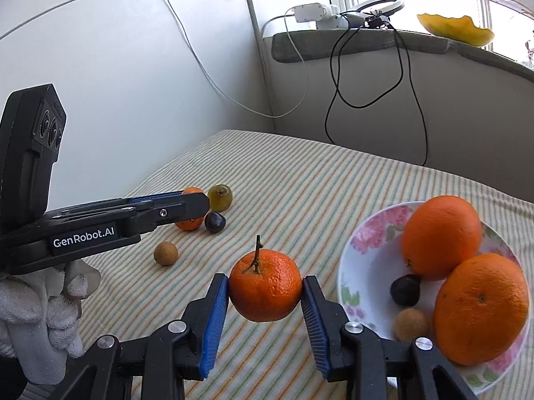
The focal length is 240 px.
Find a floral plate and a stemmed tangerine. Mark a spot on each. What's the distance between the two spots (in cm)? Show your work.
Floral plate: pixel (363, 243), depth ≈ 18.5 cm
Stemmed tangerine: pixel (265, 290), depth ≈ 10.2 cm
Gap in the image plane ≈ 8.2 cm
Depth gap = 18.5 - 10.2 = 8.3 cm
Straight-line distance = sqrt(gap in the image plane^2 + depth gap^2) = sqrt(8.2^2 + 8.3^2) = 11.7 cm
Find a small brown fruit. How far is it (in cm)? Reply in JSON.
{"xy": [411, 323], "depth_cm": 12.6}
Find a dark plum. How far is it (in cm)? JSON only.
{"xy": [405, 290], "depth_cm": 15.0}
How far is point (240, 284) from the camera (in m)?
0.106
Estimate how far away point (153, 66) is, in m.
0.353
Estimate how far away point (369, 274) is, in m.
0.172
